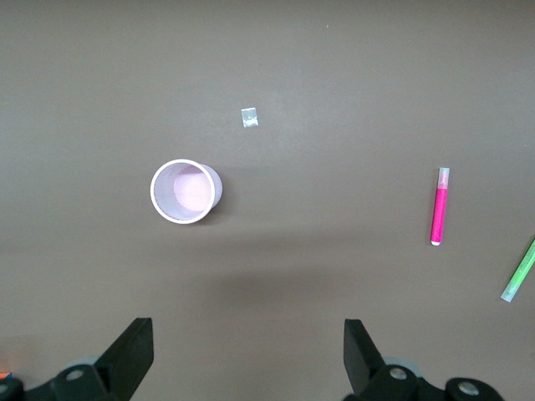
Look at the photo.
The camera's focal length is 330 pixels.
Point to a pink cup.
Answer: (x=185, y=190)
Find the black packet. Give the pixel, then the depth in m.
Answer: I can't answer that: there isn't a black packet in the photo.
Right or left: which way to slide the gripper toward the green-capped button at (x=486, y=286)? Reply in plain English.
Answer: I can't answer that: there isn't a green-capped button in the photo.
